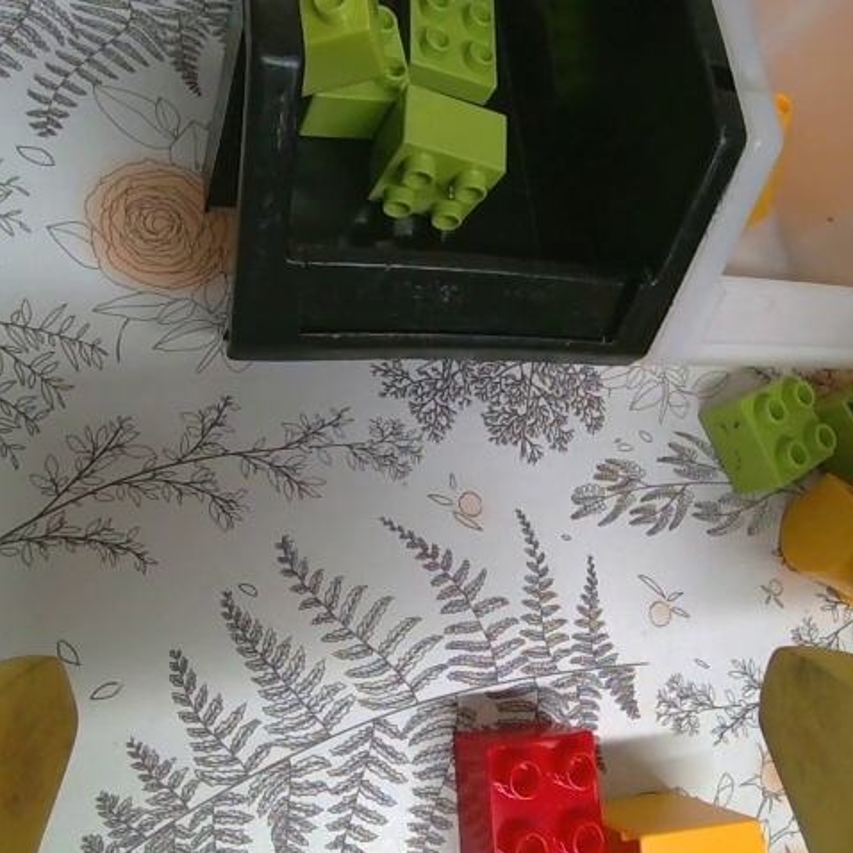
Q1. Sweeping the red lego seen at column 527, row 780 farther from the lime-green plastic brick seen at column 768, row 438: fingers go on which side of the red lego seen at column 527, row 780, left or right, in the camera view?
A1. right

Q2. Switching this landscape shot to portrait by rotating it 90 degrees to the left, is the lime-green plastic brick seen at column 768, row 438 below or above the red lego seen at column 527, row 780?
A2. above

